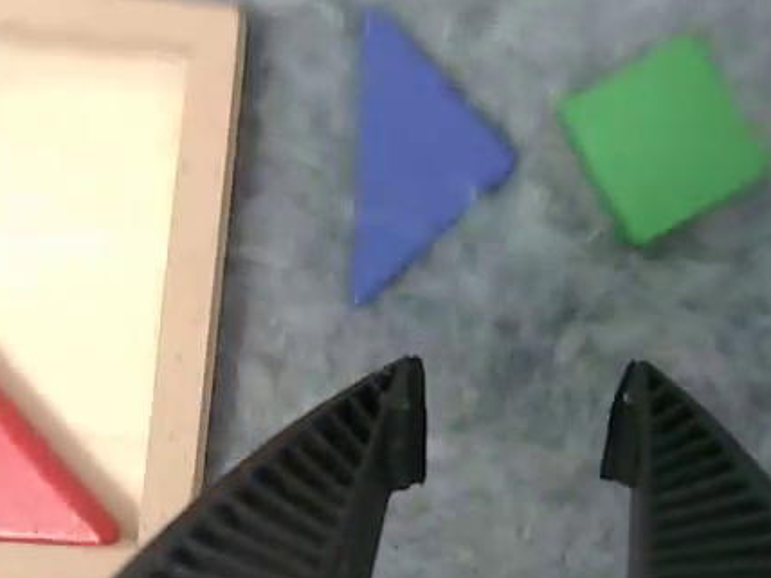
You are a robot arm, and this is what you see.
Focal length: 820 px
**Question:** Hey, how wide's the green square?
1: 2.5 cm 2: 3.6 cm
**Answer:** 2: 3.6 cm

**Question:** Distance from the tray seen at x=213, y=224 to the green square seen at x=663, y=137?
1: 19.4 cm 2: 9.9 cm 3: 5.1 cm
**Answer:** 2: 9.9 cm

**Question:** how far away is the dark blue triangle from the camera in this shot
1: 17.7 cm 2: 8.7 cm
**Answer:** 1: 17.7 cm

